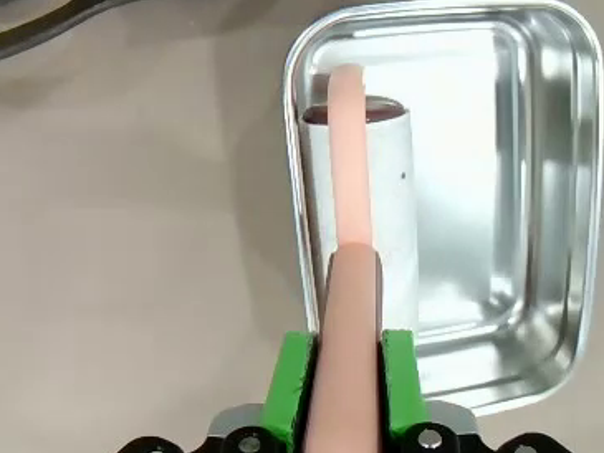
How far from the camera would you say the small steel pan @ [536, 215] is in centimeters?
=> approx. 27.9 cm
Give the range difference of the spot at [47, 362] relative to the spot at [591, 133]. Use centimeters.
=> approx. 7.7 cm
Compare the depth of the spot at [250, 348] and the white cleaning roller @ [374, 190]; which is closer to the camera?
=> the white cleaning roller @ [374, 190]
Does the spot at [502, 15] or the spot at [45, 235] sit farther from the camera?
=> the spot at [45, 235]
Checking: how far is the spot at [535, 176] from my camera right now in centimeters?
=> approx. 27.3 cm
